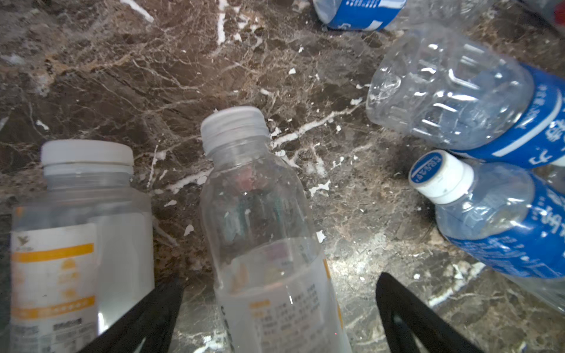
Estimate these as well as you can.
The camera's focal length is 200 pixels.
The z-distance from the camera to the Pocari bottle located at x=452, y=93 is 119 mm.
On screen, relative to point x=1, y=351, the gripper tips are higher.
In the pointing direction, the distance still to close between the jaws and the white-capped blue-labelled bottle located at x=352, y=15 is 110 mm.
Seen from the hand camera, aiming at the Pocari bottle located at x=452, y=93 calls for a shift up.
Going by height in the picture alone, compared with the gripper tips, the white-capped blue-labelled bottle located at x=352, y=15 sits higher.
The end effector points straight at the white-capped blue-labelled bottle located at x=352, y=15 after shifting 56 mm to the right and 116 mm up.
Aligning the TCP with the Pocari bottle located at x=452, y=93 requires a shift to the right.
